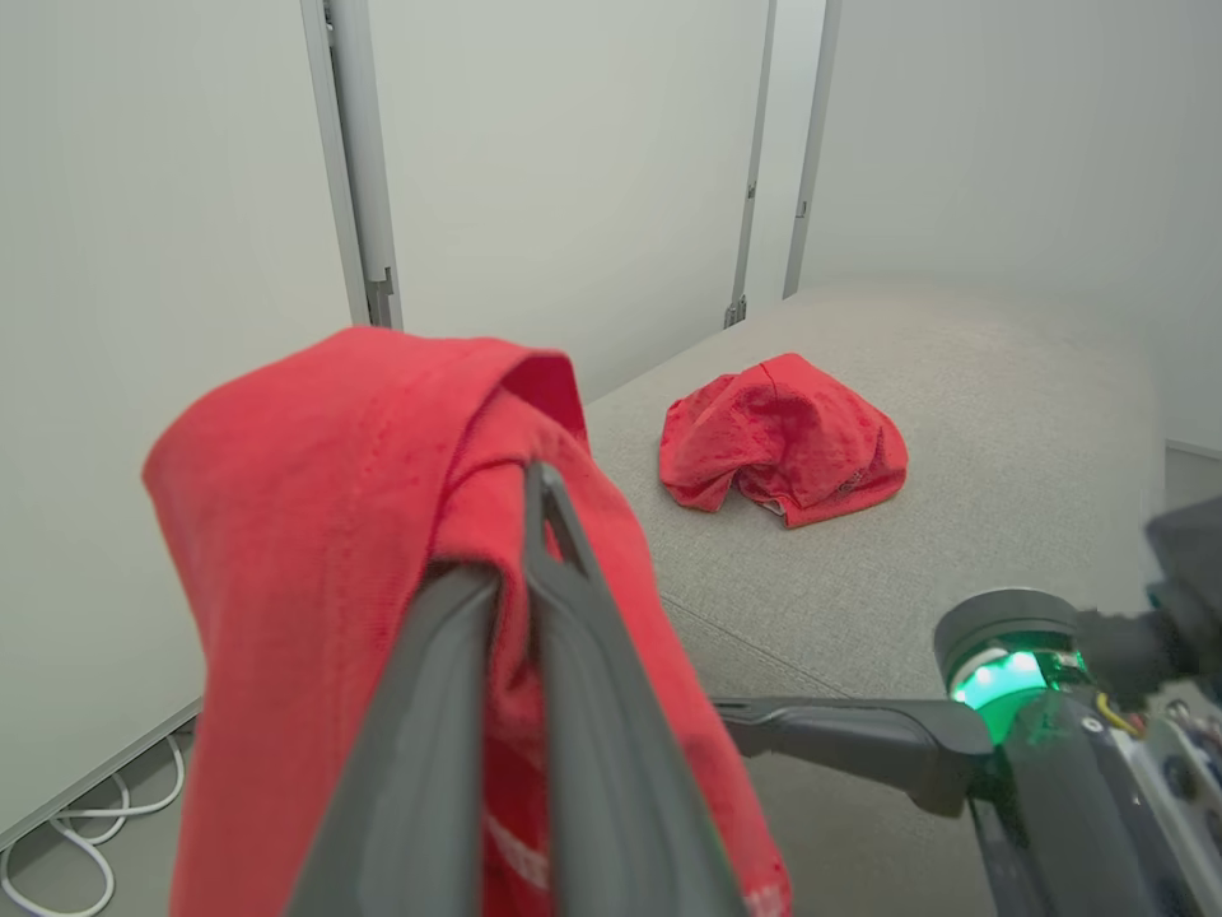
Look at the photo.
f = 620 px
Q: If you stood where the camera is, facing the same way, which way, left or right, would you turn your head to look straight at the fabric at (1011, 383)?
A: right
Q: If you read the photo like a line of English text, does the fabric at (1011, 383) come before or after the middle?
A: after
